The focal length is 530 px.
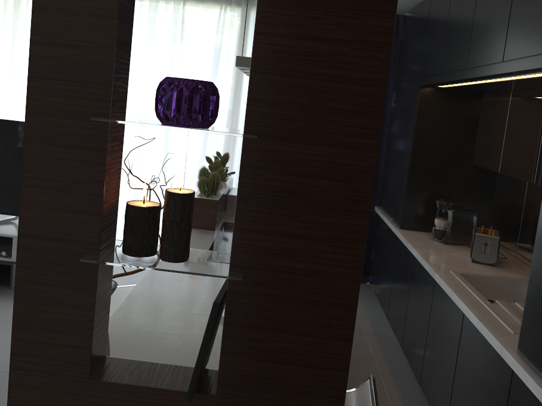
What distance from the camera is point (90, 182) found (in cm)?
109

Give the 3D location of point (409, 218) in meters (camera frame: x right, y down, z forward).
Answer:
(1.06, 0.12, 4.10)

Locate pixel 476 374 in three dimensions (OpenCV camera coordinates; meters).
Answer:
(0.92, 0.77, 2.46)

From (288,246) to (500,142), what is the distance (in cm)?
291

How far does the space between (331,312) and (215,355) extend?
2.62 feet

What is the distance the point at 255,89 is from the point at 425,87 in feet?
10.4

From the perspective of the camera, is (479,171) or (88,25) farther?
(479,171)

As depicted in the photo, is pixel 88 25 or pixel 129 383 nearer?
pixel 88 25

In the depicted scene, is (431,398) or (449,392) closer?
(449,392)

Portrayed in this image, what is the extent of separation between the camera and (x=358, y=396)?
1.80m

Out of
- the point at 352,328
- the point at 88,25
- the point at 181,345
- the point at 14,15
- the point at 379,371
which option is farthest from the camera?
the point at 14,15

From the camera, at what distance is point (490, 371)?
2.32 meters

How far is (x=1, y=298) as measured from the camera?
12.7ft

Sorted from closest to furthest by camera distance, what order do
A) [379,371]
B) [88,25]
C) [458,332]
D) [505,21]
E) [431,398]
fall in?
[88,25], [505,21], [458,332], [431,398], [379,371]

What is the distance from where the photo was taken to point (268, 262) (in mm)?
1109

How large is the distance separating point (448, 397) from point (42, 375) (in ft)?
7.28

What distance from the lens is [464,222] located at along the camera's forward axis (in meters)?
3.74

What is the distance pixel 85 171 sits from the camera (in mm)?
1083

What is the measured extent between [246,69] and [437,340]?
6.23 ft

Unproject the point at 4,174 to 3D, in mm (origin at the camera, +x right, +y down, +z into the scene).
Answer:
(-1951, -205, 3828)

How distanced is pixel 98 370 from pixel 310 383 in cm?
47

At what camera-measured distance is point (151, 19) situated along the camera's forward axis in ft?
15.9

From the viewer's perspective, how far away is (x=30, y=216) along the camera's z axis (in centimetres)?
110
